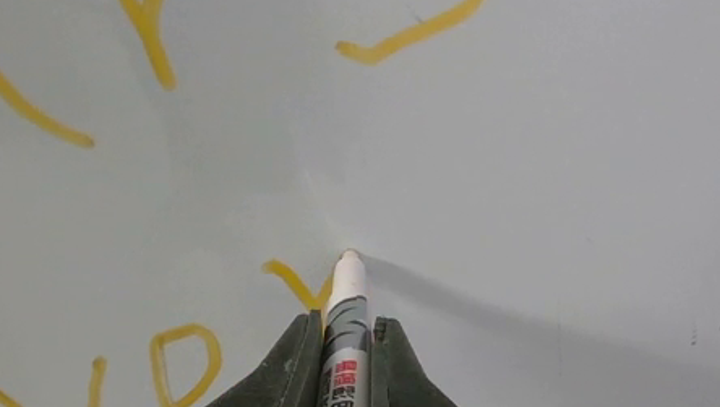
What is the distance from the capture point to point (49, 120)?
0.519 feet

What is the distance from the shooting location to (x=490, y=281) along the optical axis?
19.7 cm

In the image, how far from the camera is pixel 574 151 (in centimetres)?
18.1

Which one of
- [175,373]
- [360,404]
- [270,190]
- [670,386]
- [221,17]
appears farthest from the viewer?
[670,386]

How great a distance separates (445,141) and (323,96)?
0.032 meters

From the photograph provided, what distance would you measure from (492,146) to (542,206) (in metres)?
0.024

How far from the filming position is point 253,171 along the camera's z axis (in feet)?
0.561

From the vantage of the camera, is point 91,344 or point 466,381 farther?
point 466,381

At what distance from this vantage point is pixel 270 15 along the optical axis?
0.507 feet

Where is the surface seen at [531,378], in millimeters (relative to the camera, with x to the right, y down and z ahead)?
(54, 55, 217)

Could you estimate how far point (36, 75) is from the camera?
153mm

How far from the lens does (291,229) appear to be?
180 millimetres

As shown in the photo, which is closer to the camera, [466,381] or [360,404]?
[360,404]

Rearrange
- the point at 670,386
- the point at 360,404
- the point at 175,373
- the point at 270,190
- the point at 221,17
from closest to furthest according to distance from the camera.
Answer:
the point at 360,404, the point at 221,17, the point at 270,190, the point at 175,373, the point at 670,386

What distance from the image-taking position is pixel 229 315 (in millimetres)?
189

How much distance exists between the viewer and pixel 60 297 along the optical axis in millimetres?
179

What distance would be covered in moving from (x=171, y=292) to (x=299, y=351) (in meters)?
0.072

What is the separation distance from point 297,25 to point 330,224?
0.051m

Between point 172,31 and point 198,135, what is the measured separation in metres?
0.024

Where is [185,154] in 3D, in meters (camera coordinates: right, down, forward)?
(-0.041, -0.011, 0.167)

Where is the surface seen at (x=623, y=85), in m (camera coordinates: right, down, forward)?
(0.065, -0.029, 0.174)

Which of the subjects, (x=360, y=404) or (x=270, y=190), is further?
(x=270, y=190)

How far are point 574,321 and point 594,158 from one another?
54mm
